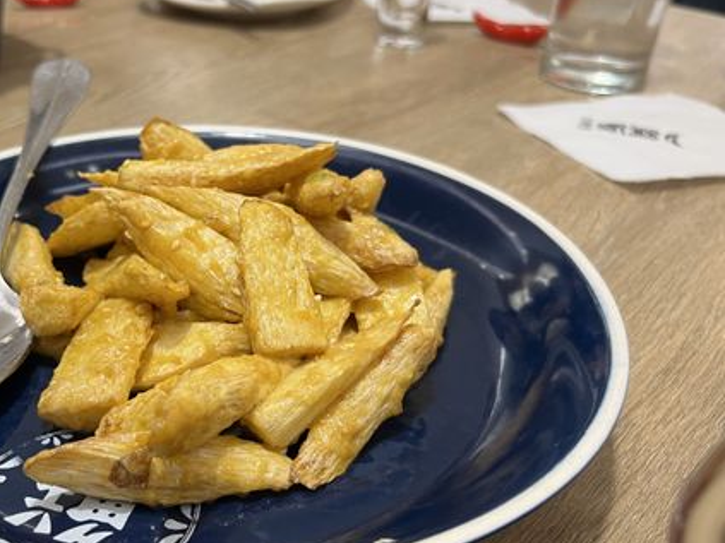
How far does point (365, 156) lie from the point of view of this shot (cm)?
About 47.6 cm
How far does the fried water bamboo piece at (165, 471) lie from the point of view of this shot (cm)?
About 32.8 cm
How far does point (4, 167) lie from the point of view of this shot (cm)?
About 47.3 cm
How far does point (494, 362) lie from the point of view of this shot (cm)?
About 38.8 cm
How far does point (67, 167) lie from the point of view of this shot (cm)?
About 48.5 cm
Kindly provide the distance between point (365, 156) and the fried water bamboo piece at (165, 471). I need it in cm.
About 19.8 cm
